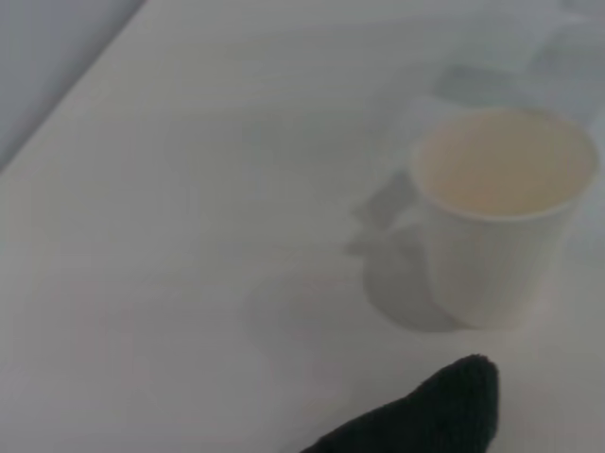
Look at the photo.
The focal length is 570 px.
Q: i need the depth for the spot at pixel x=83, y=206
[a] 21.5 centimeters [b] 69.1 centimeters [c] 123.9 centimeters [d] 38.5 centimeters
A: [d] 38.5 centimeters
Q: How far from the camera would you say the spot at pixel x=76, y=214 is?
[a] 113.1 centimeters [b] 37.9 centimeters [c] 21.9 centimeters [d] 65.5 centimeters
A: [b] 37.9 centimeters
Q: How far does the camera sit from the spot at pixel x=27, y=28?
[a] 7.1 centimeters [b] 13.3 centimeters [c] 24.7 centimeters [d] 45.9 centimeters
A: [d] 45.9 centimeters
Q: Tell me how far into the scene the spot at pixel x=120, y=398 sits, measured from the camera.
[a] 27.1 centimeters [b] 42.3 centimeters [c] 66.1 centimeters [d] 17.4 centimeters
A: [a] 27.1 centimeters
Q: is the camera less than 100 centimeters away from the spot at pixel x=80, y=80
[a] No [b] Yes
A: [b] Yes
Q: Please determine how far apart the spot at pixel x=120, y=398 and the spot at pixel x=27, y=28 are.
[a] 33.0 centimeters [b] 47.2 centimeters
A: [a] 33.0 centimeters
